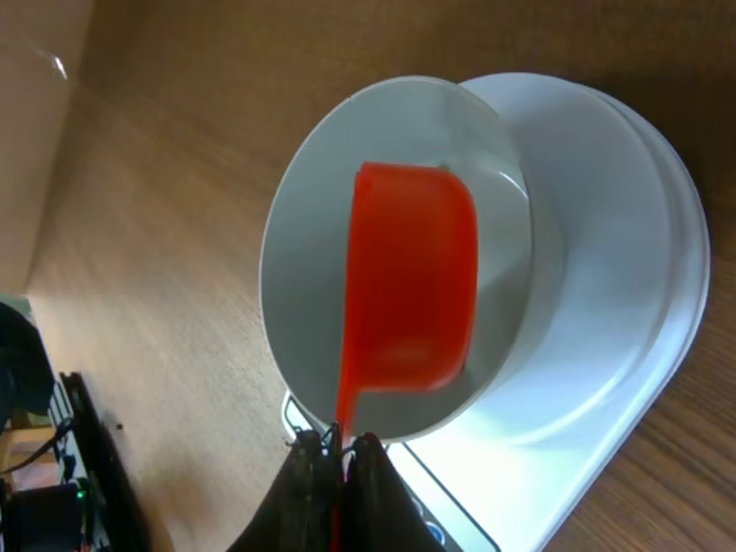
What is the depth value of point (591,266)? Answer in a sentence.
The camera is 6.3 inches from point (591,266).
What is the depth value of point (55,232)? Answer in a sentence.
The camera is 29.6 inches from point (55,232).
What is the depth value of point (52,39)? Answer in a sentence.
The camera is 28.8 inches from point (52,39).
